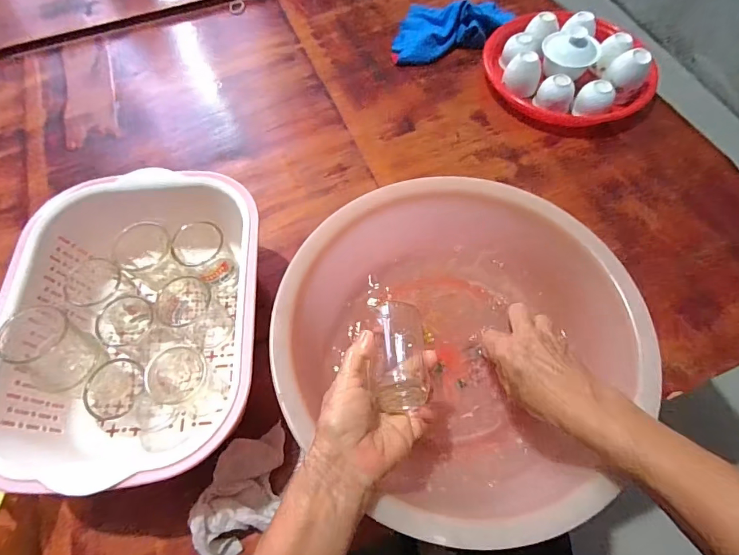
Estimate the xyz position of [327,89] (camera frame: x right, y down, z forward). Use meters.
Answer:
(-0.068, -0.303, 0.676)

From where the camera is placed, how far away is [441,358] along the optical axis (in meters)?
0.461

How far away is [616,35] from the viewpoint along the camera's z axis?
0.647 m

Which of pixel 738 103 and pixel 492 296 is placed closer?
pixel 492 296

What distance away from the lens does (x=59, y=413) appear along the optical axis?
0.404 m

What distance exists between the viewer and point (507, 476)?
38.0 centimetres

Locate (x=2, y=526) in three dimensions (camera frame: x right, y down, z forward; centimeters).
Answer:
(-35.3, 23.9, 38.8)

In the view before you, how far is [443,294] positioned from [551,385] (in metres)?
0.193

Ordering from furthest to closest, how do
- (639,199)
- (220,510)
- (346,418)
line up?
(639,199) > (220,510) > (346,418)

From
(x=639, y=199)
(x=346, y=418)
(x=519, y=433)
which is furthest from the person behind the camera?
(x=639, y=199)

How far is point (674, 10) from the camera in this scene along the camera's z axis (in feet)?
4.827

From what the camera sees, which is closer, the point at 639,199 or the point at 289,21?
the point at 639,199

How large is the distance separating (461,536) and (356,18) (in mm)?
831

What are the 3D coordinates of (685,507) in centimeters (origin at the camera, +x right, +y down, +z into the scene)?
(19.2, 14.0, 25.4)

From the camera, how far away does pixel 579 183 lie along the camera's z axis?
0.574 meters

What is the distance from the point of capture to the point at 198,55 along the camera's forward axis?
71.7cm

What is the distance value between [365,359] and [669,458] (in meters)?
0.213

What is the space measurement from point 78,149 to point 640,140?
82.9 centimetres

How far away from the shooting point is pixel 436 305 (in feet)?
1.612

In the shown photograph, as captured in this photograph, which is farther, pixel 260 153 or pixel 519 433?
pixel 260 153

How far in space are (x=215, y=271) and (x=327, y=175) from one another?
0.744ft

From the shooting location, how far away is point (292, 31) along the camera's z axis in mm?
751

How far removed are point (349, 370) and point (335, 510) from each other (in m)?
0.097
